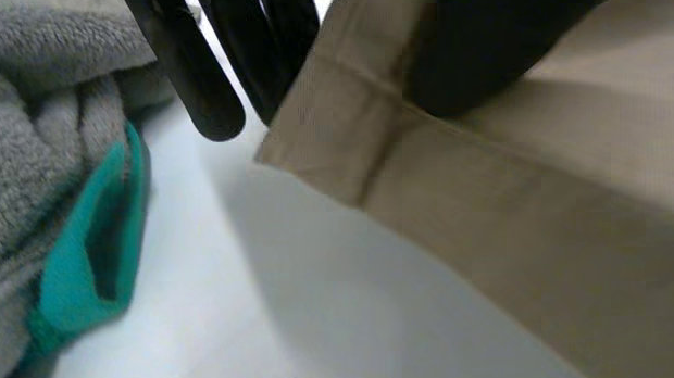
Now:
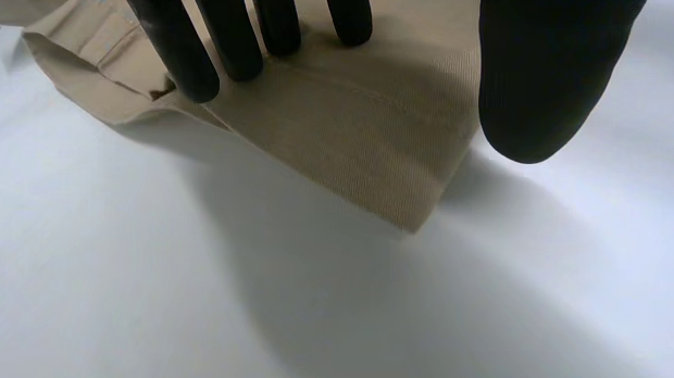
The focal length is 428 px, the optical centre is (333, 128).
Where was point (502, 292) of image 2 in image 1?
out of view
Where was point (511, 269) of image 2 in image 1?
out of view
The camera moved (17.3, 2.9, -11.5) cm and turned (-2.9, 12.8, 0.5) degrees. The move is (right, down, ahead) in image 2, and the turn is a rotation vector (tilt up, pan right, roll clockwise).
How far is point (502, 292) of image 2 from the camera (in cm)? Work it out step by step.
In image 1: out of view, so can't triangulate
Depth ~ 17.5 cm
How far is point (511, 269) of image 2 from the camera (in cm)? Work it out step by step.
In image 1: out of view, so can't triangulate
Depth ~ 18.0 cm
